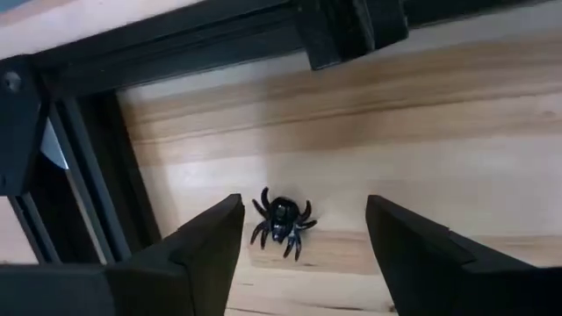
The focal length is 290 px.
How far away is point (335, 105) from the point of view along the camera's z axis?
9.9 cm

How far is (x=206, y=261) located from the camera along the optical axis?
66 millimetres

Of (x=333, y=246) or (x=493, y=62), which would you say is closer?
(x=493, y=62)

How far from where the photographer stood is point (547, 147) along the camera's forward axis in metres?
0.08

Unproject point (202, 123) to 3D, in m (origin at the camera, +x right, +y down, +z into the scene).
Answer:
(-0.033, -0.015, 0.116)

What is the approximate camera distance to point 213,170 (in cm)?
12.3

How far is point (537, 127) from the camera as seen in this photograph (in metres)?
0.08

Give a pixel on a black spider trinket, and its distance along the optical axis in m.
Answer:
(281,223), 0.119 m

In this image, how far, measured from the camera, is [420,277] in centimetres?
7.3

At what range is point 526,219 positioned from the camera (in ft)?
0.30

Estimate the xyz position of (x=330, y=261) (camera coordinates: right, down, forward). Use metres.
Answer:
(0.020, 0.043, 0.121)

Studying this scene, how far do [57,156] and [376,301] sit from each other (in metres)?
0.15

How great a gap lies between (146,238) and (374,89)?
126 mm

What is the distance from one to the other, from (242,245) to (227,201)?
4.5 centimetres

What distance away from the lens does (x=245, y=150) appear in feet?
0.38

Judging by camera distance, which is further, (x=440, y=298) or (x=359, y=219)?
(x=359, y=219)

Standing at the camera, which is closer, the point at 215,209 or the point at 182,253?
the point at 182,253
